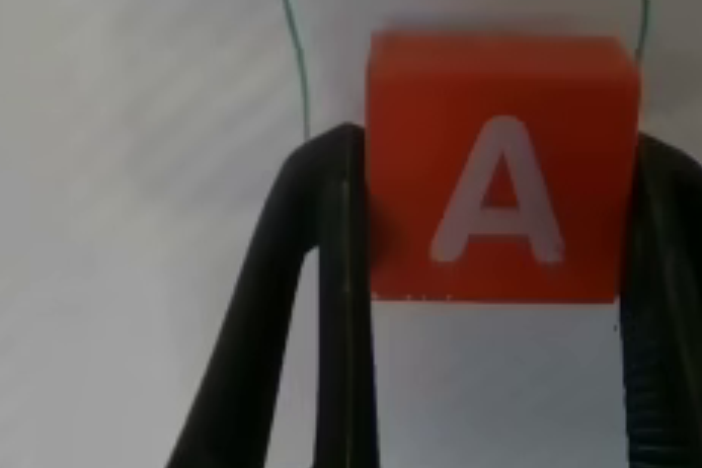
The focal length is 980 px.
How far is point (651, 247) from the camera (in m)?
0.102
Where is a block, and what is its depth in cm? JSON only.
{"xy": [496, 110], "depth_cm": 10.6}
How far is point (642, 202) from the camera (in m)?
0.108
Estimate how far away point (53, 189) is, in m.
0.136
